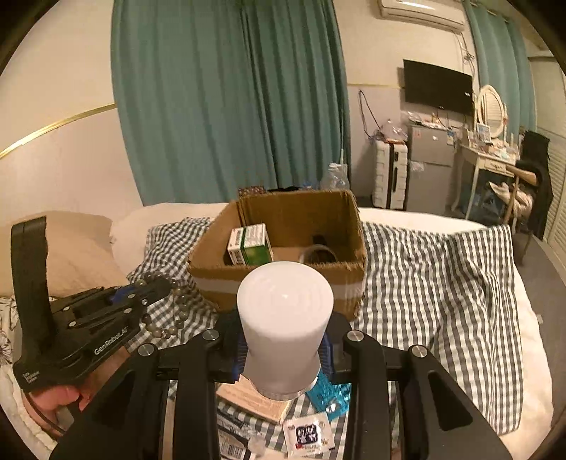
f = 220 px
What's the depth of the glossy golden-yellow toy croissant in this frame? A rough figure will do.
not in the image

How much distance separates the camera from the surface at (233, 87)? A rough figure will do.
about 160 centimeters

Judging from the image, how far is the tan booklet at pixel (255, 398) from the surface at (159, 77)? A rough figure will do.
about 147 centimeters

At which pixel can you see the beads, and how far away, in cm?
(173, 318), 40 centimeters

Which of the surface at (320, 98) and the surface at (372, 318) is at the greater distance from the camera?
the surface at (320, 98)

